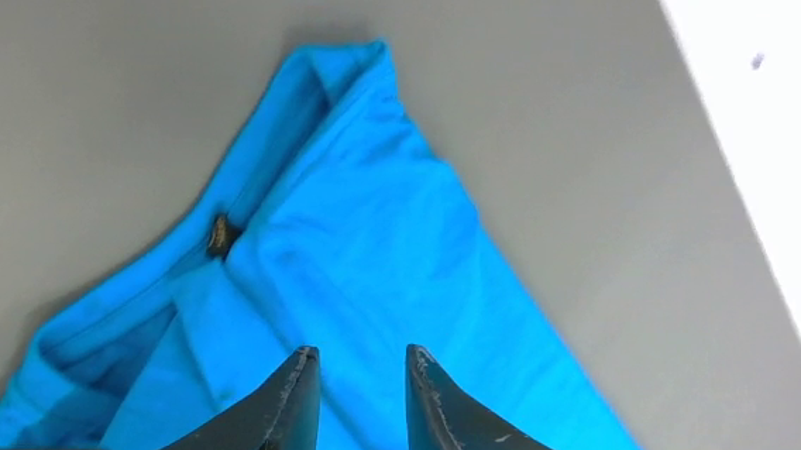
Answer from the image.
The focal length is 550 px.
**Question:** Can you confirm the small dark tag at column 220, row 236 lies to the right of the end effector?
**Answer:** No.

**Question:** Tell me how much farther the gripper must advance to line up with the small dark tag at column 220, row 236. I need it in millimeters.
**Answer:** 78 mm.

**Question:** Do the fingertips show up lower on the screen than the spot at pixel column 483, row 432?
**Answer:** No.

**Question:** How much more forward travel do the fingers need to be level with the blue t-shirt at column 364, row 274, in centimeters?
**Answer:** 8.5 cm.

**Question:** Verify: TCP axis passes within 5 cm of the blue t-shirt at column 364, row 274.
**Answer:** No.

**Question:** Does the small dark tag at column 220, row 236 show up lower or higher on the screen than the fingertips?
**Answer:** Higher.

